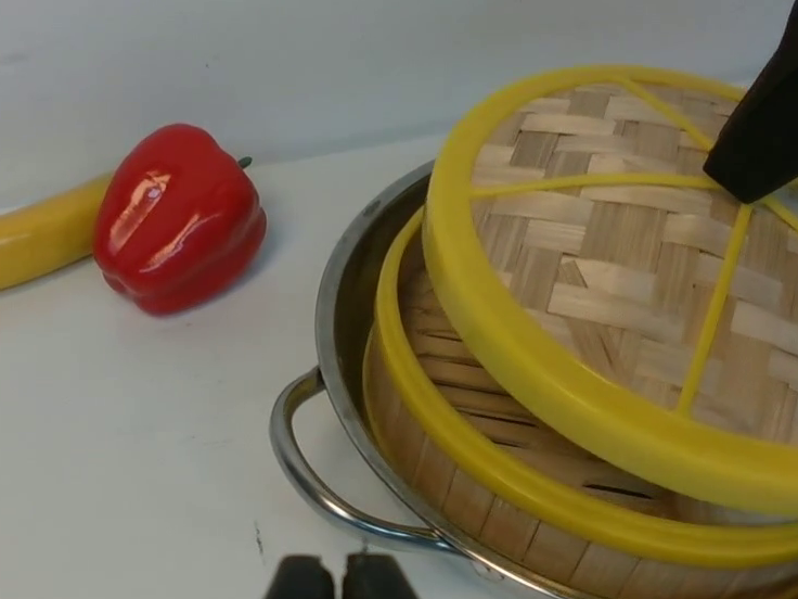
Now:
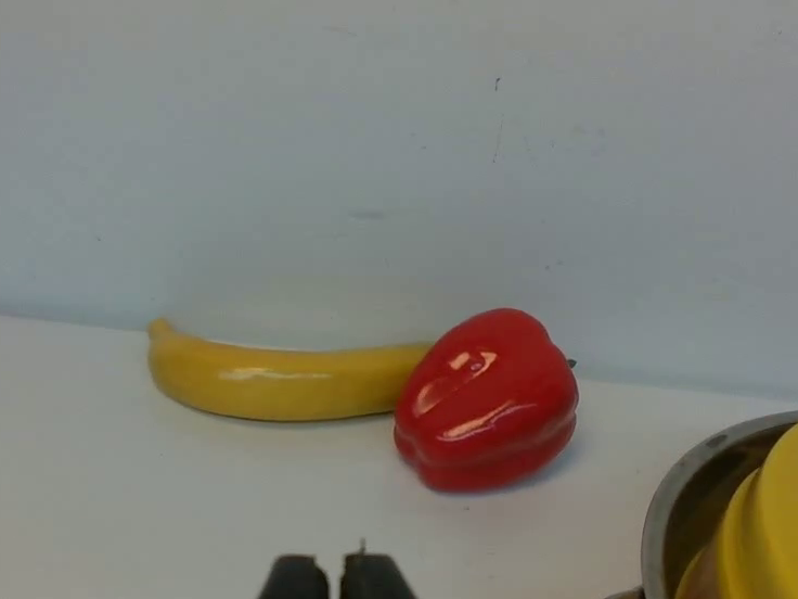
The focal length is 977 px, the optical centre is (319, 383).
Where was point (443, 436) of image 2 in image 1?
[145, 267]
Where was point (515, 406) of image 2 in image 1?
[201, 220]
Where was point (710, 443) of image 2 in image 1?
[366, 212]
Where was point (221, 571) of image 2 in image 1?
out of view
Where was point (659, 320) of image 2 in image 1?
[329, 88]
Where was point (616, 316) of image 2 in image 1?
[289, 95]
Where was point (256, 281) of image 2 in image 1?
out of view
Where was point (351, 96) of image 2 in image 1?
out of view
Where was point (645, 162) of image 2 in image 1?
out of view
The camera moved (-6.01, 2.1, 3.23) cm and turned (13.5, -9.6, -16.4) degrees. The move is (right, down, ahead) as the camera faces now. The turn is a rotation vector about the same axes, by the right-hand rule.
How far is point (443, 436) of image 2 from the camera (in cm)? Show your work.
Same point in image 1: (145, 267)
Lens distortion: small
Corrected for the turn = (145, 267) rotated by (-13.5, 9.6, 16.4) degrees = (316, 475)
Shift in x = 316 - 443 = -127 px
Pixels from centre = 316 - 319 = -3 px
Depth = (focal length × move right - pixels from centre × move ahead) / shift = (977 × (-6.01) - (-3) × 3.23) / (-127) = (-5871.77 - (-9.69)) / (-127) = -5862.08 / (-127) = 46.2 cm
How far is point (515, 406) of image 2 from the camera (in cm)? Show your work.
Same point in image 1: (201, 220)
Lens distortion: small
Corrected for the turn = (201, 220) rotated by (-13.5, 9.6, 16.4) degrees = (382, 446)
Shift in x = 382 - 515 = -133 px
Pixels from centre = 382 - 319 = 63 px
Depth = (focal length × move right - pixels from centre × move ahead) / shift = (977 × (-6.01) - 63 × 3.23) / (-133) = (-5871.77 - 203.49) / (-133) = -6075.26 / (-133) = 45.7 cm
